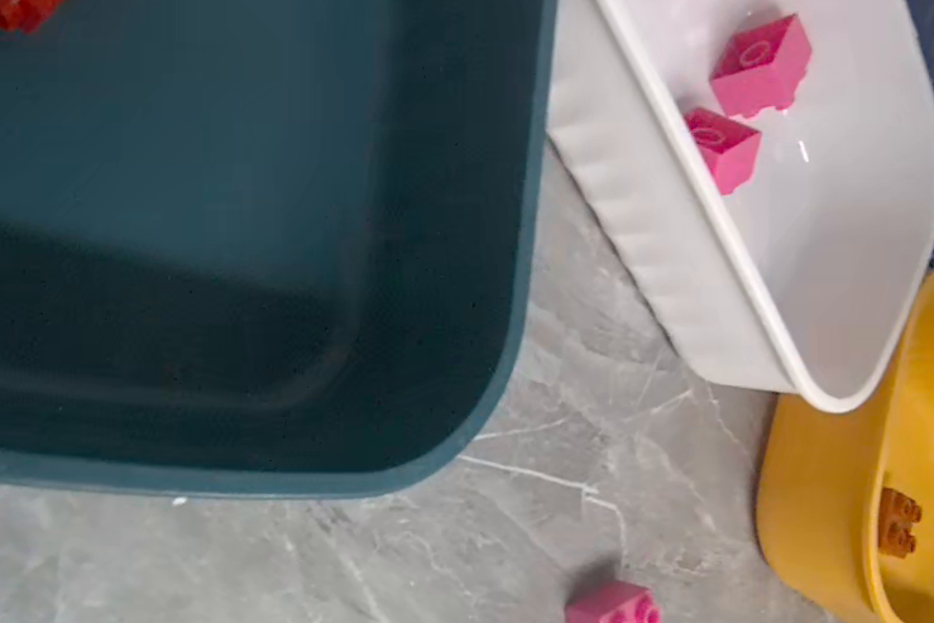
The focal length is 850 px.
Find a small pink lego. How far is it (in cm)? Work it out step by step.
Pixel: (766, 61)
Edges: (713, 87), (811, 54)
Apparent size = √((811 − 713)² + (87 − 54)²) = 103 px
Real size ≈ 4.5 cm
Distance = focal length × real size / apparent size = 850 × 4.5 / 103 = 37.1 cm
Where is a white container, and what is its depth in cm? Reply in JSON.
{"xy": [833, 266], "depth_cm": 39.7}
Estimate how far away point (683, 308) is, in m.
0.333
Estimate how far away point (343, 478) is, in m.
0.185
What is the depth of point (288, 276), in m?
0.244
